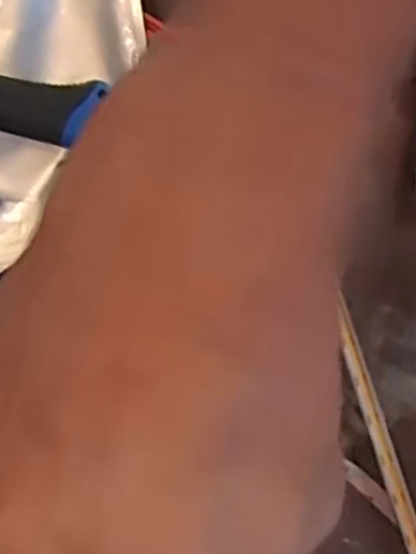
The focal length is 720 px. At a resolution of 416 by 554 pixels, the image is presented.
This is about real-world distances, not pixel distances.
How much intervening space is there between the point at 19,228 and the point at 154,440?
337mm

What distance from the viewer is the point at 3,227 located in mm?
444

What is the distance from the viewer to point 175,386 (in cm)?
13.0

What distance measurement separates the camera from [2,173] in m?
0.445

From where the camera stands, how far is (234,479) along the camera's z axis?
5.26 inches

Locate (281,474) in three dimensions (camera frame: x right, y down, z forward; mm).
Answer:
(14, 38, 139)

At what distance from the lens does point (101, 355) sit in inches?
5.20

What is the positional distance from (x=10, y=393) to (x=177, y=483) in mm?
36

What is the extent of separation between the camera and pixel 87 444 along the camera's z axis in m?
0.131

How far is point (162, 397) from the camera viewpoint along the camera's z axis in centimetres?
13.0

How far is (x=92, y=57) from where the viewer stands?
1.434 ft

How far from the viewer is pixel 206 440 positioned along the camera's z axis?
131mm

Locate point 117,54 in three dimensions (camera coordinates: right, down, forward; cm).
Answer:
(-5.3, -13.4, 44.0)

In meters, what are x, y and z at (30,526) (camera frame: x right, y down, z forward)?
(-0.031, 0.044, 0.132)
